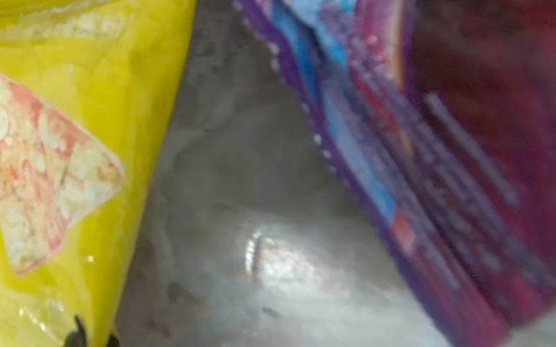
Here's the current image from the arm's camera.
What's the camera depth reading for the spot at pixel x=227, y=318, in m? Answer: 0.140
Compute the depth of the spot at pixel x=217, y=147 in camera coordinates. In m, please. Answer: 0.125
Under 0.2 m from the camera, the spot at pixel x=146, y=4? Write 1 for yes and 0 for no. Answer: 1
